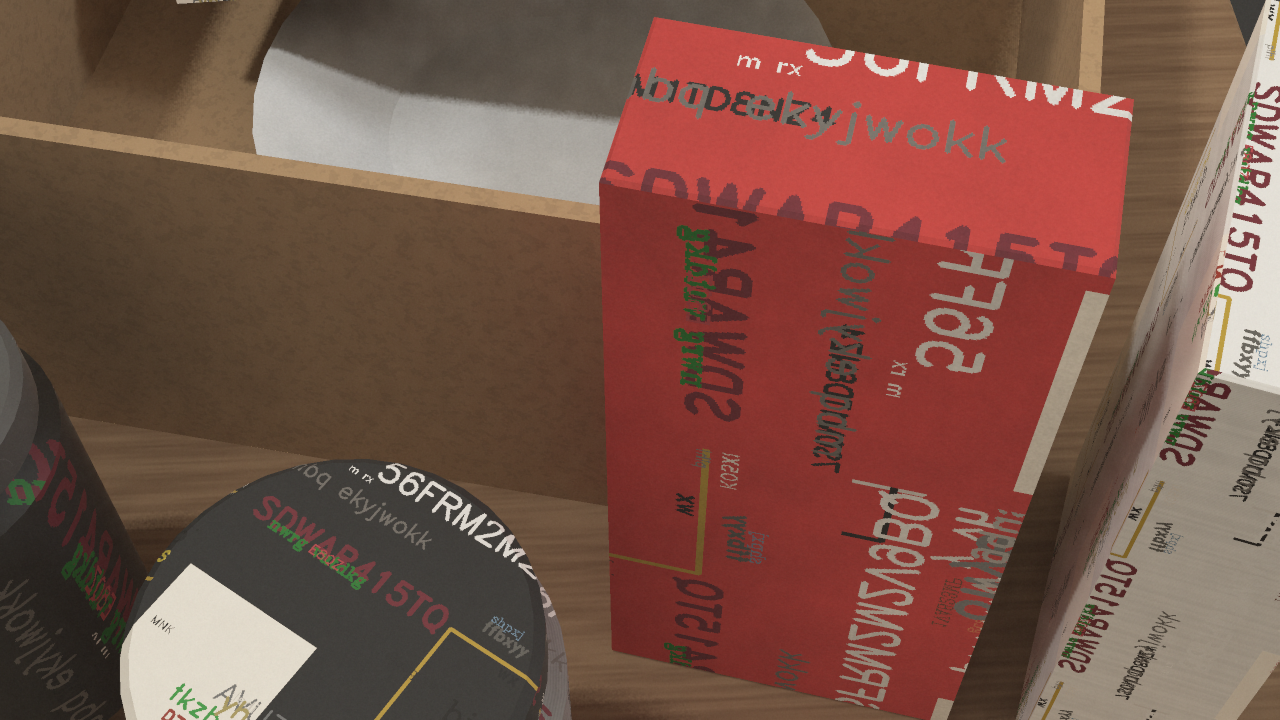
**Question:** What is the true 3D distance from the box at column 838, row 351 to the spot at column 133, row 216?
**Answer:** About 6.9 inches.

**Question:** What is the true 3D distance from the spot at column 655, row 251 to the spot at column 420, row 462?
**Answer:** About 7.1 inches.

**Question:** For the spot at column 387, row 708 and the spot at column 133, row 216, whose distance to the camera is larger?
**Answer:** The spot at column 133, row 216.

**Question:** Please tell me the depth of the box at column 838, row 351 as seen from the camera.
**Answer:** About 12.0 inches.

